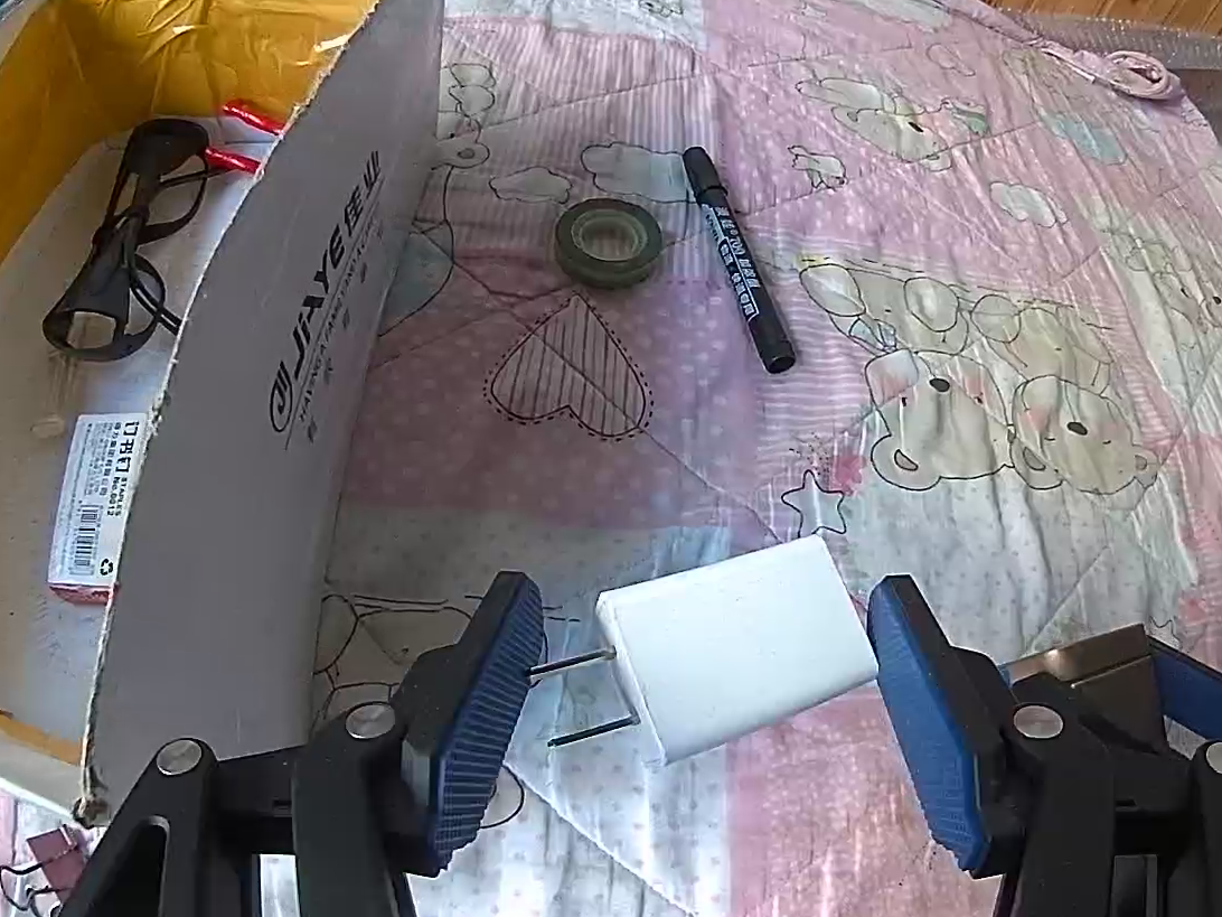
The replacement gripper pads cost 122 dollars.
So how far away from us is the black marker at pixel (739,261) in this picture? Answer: 11.9 inches.
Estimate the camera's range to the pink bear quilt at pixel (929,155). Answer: 16.3 inches.
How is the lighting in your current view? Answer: Bright, like daylight
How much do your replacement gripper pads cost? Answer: They cost 122 dollars.
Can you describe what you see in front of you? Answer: A white plug with two metal prongs sits between blue-padded gripper jaws above a pink patterned quilt, with a black marker, a roll of green tape and an open cardboard box holding a few items nearby.
